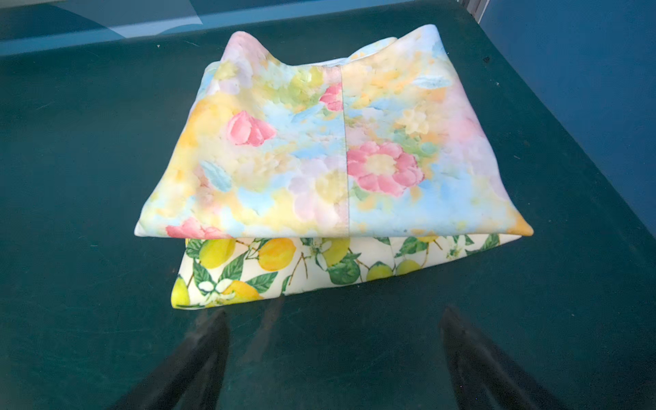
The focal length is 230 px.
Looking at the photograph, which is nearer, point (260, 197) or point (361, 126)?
point (260, 197)

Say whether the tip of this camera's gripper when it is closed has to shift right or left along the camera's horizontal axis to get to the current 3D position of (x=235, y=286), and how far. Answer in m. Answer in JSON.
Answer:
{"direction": "left", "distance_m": 0.057}

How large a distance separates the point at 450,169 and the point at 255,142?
13.3 centimetres

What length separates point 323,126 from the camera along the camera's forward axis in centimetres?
17.6

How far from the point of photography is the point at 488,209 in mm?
131

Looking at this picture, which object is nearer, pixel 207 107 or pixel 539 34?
pixel 207 107

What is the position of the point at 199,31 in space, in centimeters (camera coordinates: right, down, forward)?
(-18.8, -21.4, 33.2)

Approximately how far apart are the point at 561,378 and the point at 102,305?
304 mm

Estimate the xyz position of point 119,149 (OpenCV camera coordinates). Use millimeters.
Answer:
(-213, -39, 233)

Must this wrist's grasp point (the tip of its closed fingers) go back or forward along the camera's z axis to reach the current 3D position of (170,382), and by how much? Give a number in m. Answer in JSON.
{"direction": "back", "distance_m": 0.032}

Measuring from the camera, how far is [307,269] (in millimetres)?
145

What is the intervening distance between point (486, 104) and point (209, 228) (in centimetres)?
28.2

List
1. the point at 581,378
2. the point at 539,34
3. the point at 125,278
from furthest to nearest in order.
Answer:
the point at 539,34 > the point at 125,278 > the point at 581,378

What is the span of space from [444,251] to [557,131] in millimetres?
189

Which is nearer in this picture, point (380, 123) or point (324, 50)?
point (380, 123)

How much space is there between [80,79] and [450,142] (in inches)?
16.93

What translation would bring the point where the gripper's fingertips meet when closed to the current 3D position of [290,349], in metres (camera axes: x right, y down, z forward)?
(-0.024, 0.045, 0.054)

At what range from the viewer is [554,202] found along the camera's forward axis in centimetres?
19.0

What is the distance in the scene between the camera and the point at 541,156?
0.211m

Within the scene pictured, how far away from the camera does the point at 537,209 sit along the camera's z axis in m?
0.188

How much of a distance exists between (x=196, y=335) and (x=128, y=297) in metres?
0.139

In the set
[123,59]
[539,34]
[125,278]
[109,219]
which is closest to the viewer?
[125,278]

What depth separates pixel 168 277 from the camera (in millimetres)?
173

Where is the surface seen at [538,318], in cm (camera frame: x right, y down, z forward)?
(13.8, 8.0, 15.2)

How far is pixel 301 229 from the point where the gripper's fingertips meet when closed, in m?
0.053

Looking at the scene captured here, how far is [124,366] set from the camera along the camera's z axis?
147 millimetres

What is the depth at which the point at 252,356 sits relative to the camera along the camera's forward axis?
0.484 feet
